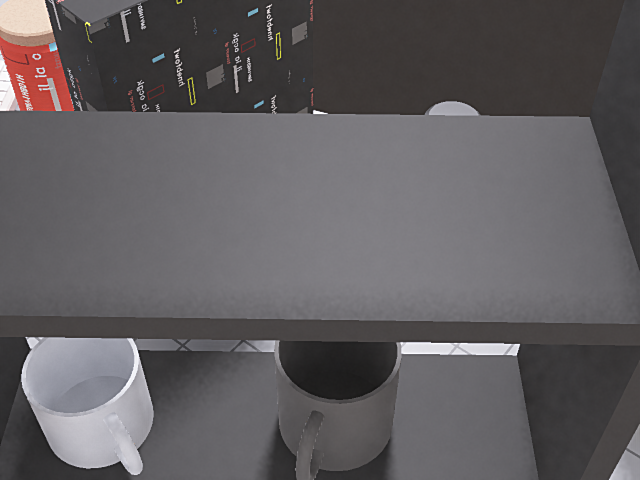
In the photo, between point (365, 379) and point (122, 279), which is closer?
point (122, 279)

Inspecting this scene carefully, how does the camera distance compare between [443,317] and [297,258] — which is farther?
[297,258]

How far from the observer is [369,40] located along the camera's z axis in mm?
1328

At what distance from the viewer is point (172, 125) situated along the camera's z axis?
1.673 ft

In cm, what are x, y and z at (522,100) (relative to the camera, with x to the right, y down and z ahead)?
(29.3, -20.2, 120.2)

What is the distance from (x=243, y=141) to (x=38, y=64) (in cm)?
42.1

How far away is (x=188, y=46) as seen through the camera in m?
0.578

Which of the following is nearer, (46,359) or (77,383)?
(46,359)

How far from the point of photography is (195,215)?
1.500 feet

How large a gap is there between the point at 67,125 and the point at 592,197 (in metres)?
0.315

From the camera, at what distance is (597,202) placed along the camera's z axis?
0.465m

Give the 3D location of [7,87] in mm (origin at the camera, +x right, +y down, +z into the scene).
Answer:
(-361, -176, 959)

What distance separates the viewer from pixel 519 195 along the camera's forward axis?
469 millimetres

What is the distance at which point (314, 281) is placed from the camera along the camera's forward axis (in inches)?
16.74

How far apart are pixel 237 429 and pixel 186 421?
42 mm

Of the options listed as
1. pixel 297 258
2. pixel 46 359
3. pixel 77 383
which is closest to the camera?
pixel 297 258

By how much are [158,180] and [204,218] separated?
0.139 feet

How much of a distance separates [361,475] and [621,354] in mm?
249

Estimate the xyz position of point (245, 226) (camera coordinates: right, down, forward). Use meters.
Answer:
(-0.041, -0.007, 0.452)

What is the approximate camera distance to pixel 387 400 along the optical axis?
23.21 inches

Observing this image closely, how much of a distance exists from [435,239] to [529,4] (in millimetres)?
758

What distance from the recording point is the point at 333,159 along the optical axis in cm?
48.9

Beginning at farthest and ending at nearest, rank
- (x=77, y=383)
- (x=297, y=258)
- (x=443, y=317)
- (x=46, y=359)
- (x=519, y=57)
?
(x=519, y=57), (x=77, y=383), (x=46, y=359), (x=297, y=258), (x=443, y=317)
